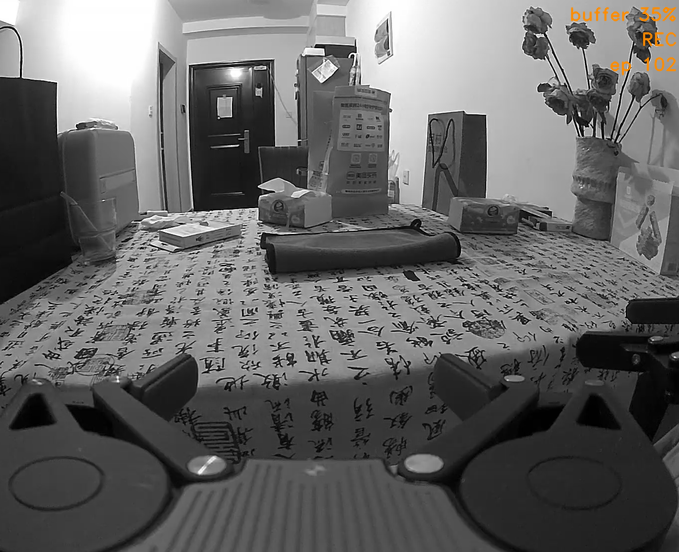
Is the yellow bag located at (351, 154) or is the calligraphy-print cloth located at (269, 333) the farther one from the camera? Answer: The yellow bag.
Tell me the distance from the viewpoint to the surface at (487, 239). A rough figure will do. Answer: Roughly 27 inches.
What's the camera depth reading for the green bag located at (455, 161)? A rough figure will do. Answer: Roughly 34 inches.
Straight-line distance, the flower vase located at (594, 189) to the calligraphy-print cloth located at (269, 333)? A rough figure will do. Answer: Roughly 31 inches.
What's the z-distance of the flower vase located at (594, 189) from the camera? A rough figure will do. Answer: Roughly 27 inches.
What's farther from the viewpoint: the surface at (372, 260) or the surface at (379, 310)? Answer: The surface at (372, 260).
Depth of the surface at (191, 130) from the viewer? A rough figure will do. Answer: Roughly 176 inches.
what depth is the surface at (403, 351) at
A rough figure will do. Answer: Roughly 12 inches.
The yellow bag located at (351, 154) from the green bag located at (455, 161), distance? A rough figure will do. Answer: Roughly 11 inches.
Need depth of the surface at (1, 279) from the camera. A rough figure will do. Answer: Roughly 14 inches.
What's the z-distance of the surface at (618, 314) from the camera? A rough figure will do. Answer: Roughly 14 inches.
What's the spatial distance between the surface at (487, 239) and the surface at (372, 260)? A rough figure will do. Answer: Roughly 12 inches.
